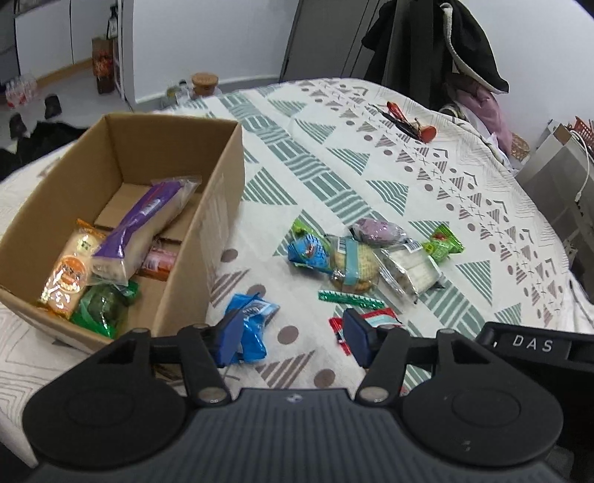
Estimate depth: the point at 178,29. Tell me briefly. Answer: Roughly 90.3 centimeters from the viewpoint.
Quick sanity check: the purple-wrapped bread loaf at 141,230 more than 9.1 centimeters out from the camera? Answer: yes
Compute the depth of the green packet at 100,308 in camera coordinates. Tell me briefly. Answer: Approximately 16.7 centimeters.
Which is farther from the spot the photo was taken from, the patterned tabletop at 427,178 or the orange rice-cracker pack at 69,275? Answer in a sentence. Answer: The patterned tabletop sits farther back.
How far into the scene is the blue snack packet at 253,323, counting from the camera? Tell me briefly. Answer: Around 19.7 centimeters.
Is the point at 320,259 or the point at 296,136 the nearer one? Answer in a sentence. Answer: That's the point at 320,259.
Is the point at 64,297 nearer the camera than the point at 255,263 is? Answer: yes
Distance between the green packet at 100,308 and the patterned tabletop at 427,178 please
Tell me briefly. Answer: 47.4 centimeters
